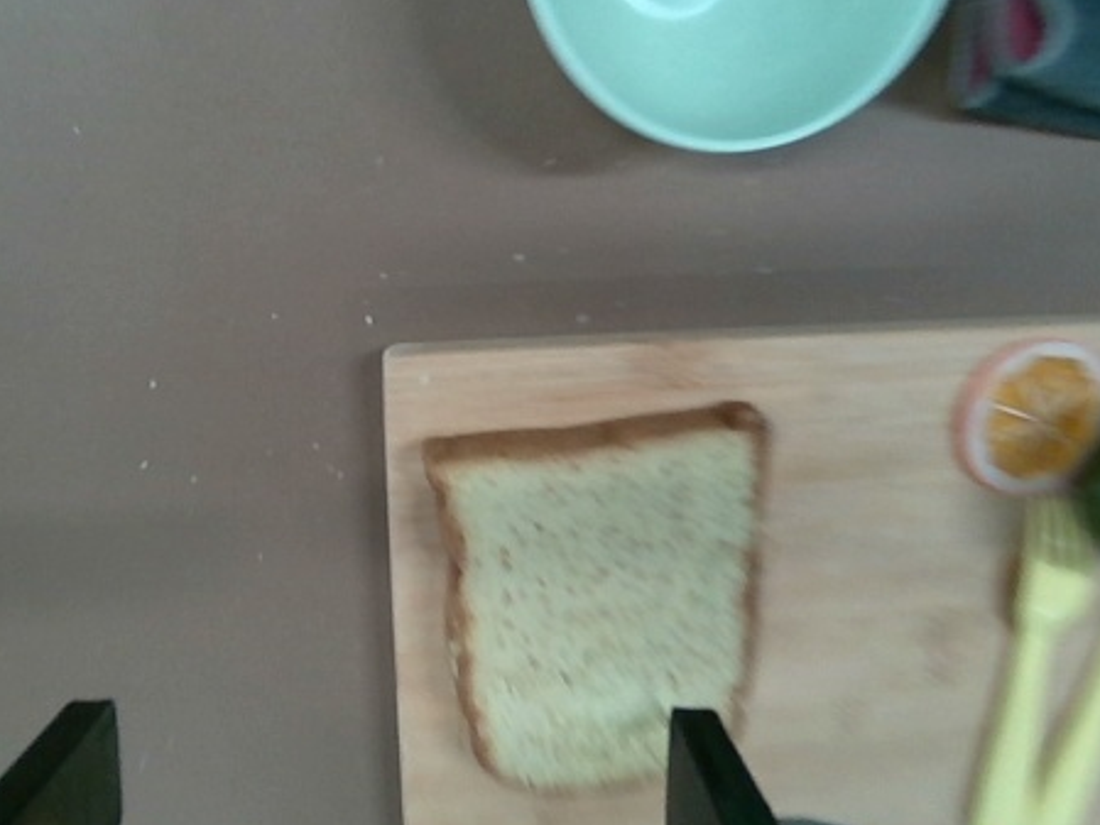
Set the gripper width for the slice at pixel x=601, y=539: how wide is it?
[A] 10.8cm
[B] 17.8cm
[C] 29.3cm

A

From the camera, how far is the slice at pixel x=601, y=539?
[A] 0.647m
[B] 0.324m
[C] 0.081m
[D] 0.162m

B

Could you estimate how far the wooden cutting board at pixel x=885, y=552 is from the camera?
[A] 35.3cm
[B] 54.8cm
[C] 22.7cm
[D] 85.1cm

A

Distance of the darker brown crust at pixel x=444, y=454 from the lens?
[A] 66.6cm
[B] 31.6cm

B

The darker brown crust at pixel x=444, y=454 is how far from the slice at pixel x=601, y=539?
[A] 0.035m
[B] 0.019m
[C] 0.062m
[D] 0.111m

C

